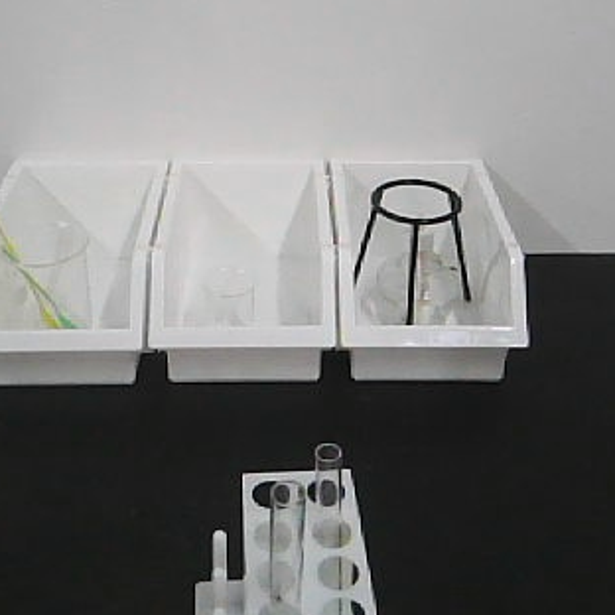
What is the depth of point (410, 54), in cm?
93.6
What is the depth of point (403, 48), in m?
0.933
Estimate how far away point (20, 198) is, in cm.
94.5
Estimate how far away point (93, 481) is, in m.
0.732
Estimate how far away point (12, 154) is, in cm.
97.1
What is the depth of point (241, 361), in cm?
82.2
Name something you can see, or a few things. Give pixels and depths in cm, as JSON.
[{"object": "black wire tripod stand", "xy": [416, 200], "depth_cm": 98.3}, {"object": "yellow green stirring rod", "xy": [52, 308], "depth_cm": 90.6}, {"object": "clear flask in right bin", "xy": [414, 284], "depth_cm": 89.6}]
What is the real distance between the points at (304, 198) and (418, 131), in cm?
13.3
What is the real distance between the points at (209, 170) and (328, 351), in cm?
25.7
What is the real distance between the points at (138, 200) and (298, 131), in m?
0.175
